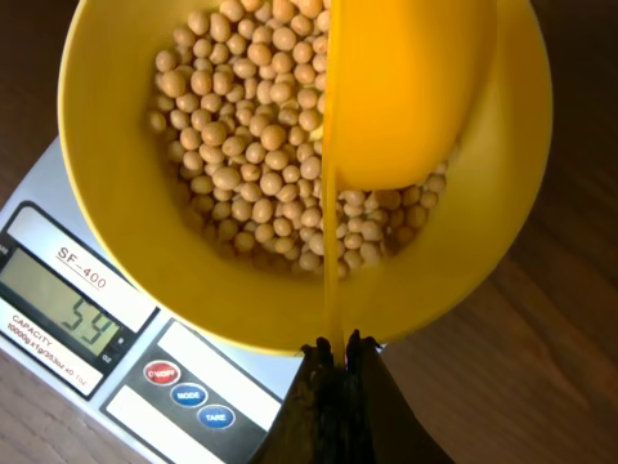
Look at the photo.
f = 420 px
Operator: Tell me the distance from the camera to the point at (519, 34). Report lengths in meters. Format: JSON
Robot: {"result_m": 0.099}
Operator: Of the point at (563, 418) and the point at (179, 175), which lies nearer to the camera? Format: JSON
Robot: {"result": "point at (179, 175)"}
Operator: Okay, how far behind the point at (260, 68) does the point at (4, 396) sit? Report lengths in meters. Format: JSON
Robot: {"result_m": 0.062}
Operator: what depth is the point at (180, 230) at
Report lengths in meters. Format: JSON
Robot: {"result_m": 0.128}
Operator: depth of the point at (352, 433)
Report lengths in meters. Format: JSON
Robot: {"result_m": 0.063}
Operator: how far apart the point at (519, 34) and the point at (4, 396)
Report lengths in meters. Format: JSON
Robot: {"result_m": 0.246}
